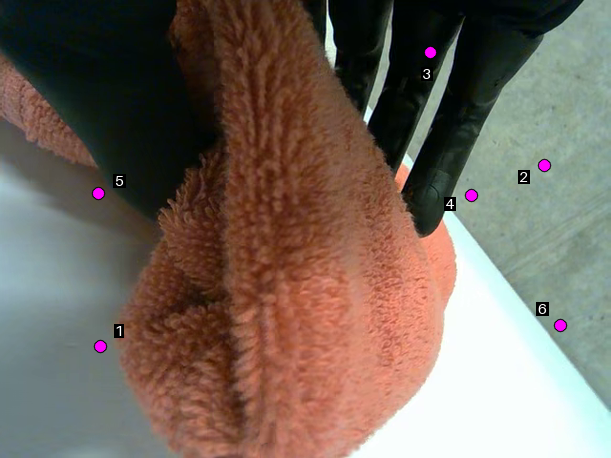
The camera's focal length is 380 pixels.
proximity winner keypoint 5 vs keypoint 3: keypoint 3
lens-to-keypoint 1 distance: 102 millimetres
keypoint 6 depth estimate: 519 millimetres
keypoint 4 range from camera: 629 millimetres
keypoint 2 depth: 563 millimetres
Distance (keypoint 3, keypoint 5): 120 millimetres
